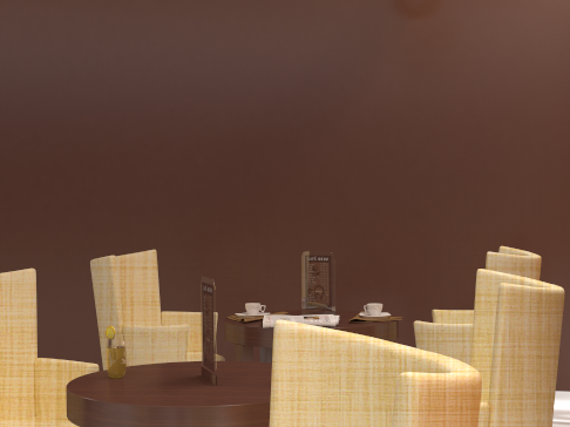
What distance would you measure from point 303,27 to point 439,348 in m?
2.58

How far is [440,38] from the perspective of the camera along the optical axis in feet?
21.4

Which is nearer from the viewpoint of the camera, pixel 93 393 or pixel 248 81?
pixel 93 393

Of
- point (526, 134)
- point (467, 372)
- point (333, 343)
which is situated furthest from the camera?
point (526, 134)

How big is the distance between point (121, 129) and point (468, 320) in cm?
264

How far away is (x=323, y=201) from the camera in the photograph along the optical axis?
6.68 meters

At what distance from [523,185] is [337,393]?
470cm

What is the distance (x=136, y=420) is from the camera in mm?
2958

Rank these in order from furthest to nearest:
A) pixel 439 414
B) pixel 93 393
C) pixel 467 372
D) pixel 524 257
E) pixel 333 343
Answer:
1. pixel 524 257
2. pixel 93 393
3. pixel 333 343
4. pixel 467 372
5. pixel 439 414

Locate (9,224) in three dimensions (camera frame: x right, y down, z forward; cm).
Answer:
(-181, 7, 678)

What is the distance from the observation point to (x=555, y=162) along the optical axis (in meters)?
6.38

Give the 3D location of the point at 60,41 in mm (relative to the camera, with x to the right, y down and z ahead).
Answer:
(-1478, -1131, 6801)

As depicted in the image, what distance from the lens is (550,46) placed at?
6376 millimetres

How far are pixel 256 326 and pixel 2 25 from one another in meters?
3.10

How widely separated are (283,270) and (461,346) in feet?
6.49

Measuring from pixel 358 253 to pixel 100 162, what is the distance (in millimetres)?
1792

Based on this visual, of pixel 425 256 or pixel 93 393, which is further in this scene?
pixel 425 256

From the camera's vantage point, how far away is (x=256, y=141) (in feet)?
22.1

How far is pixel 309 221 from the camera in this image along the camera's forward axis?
6.70 metres

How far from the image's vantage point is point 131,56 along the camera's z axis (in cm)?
680

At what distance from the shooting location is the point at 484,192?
6.48 meters

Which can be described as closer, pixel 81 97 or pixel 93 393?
pixel 93 393

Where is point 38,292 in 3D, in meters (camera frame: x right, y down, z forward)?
(-1.63, 0.52, 6.80)
